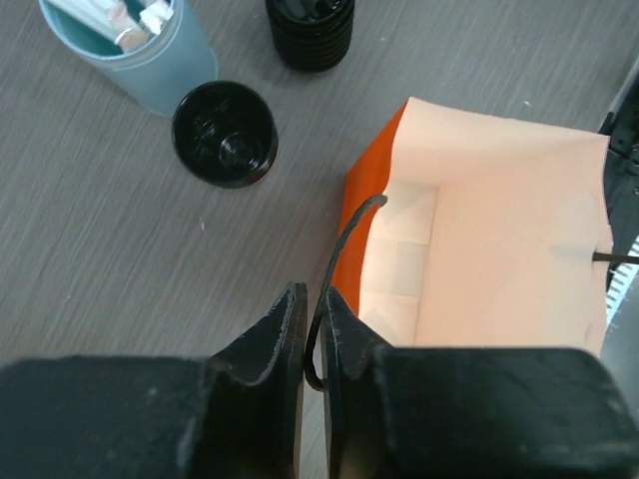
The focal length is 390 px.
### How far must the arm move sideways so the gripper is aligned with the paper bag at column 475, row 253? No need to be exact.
For the paper bag: 14 cm to the right.

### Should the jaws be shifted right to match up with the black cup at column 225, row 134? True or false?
False

